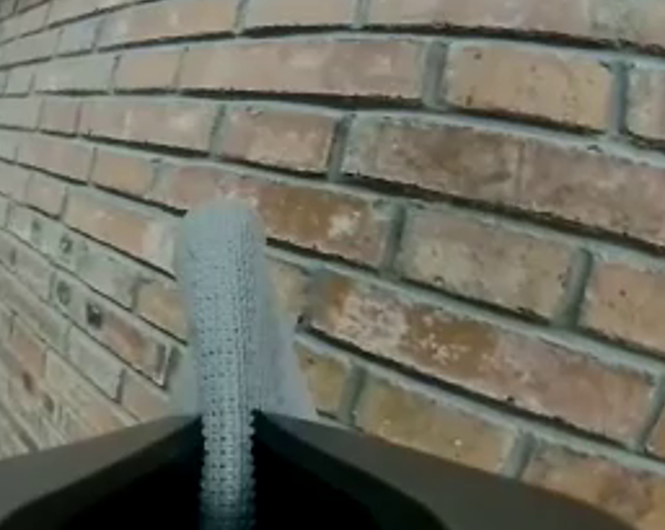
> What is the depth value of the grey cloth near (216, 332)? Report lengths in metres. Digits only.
0.094
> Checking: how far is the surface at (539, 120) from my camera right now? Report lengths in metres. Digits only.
0.234
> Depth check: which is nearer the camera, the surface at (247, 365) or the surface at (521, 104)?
surface at (247, 365)
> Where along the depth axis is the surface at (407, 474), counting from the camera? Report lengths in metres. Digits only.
0.070
